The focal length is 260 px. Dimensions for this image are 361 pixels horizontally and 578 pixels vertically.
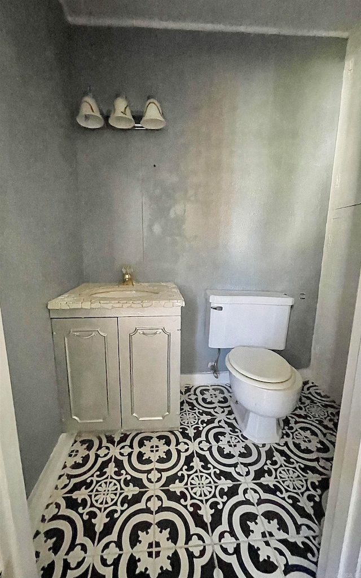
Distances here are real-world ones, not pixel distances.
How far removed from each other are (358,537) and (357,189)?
1.76 meters

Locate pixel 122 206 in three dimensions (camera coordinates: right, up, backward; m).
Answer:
(-0.40, 0.57, -1.80)

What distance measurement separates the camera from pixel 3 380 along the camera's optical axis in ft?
2.09

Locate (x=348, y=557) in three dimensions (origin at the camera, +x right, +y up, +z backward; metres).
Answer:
(0.49, -0.78, -0.76)

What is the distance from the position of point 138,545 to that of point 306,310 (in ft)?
5.71

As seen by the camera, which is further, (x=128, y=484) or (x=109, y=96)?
(x=109, y=96)

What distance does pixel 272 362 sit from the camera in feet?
5.17

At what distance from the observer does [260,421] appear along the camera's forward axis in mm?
1531

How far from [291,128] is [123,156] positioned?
115 centimetres

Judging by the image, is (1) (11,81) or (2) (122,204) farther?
(2) (122,204)

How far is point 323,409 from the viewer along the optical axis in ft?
5.94

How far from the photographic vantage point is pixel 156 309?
4.53 ft

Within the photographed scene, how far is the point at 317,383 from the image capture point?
81.7 inches

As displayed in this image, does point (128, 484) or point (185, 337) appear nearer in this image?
point (128, 484)

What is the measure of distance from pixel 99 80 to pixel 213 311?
1648 millimetres

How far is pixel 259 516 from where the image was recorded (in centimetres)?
112

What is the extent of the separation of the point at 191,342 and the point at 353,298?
1.15m

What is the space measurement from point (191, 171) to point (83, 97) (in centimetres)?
76

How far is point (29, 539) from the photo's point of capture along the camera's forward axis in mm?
743

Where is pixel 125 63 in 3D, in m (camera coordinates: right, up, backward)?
(-0.35, 1.42, -1.64)

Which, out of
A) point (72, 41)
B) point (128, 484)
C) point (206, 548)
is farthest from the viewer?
point (72, 41)

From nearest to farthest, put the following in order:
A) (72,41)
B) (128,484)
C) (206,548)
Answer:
(206,548)
(128,484)
(72,41)

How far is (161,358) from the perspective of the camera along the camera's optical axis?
4.73 ft
